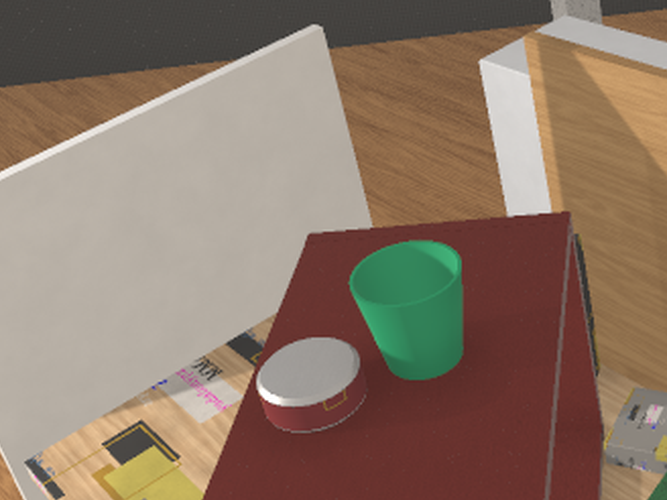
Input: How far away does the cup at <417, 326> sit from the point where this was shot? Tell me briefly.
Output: Measured from the camera, the cup at <417, 326> is 97 centimetres away.
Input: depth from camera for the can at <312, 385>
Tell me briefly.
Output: The camera sees the can at <312, 385> at a depth of 99 centimetres.
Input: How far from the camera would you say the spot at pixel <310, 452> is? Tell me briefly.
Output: The estimated depth of the spot at pixel <310, 452> from the camera is 97 centimetres.
